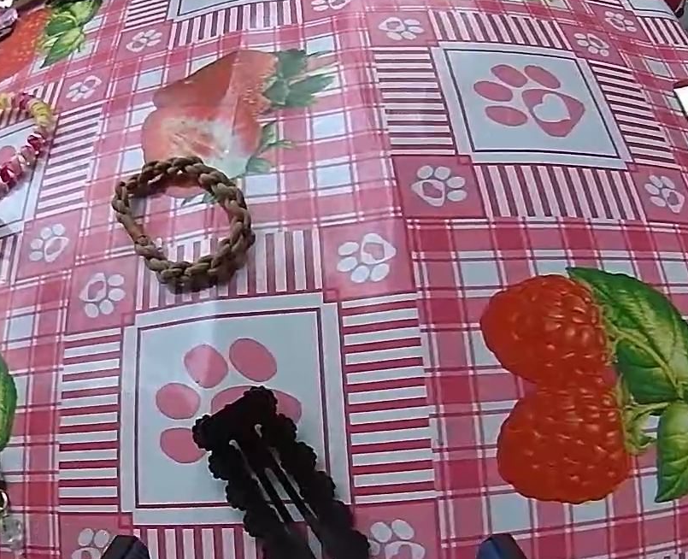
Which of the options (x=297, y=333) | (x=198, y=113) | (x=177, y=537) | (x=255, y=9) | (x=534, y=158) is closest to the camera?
(x=177, y=537)

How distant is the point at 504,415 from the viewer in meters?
0.155

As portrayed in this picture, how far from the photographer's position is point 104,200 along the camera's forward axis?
7.90 inches

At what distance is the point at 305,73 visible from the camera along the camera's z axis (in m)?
0.222

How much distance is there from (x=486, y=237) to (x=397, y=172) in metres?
0.040

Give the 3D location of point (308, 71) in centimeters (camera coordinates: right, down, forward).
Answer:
(-1.4, -9.4, 22.2)

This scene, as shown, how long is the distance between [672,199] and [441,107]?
0.102 metres

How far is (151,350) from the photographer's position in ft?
0.559

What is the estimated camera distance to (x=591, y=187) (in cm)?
19.0

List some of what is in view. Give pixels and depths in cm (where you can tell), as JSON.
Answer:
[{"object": "braided brown ring", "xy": [182, 220]}, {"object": "black scalloped snap clip", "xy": [298, 519], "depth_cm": 14.2}]

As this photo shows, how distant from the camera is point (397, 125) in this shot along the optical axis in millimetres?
203

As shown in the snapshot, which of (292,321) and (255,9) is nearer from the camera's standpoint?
(292,321)

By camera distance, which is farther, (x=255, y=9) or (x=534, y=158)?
(x=255, y=9)

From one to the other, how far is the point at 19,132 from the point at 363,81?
171 millimetres

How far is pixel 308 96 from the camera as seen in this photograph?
21.5 centimetres

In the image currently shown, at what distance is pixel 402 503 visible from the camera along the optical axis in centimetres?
14.5

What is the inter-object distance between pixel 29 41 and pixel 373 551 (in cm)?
33.9

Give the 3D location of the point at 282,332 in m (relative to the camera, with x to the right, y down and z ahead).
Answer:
(-0.020, 0.017, 0.170)
